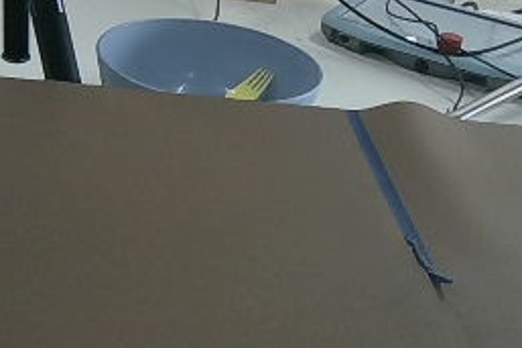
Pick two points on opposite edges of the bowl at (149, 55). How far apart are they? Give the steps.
True span ≈ 19.5 cm
Edge pixels: (97, 48), (320, 68)
Apparent span = √((320 - 97)² + (68 - 48)²) = 224 px
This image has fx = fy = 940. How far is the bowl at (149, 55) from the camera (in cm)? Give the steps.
Distance = focal length · true span / apparent span = 940 · 19.5 / 224 = 81.8 cm
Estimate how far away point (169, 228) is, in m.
0.55
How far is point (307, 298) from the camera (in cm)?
50.9
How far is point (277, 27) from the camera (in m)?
1.21
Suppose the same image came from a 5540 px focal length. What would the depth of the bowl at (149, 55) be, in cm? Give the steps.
Distance = focal length · true span / apparent span = 5540 · 19.5 / 224 = 482.3 cm
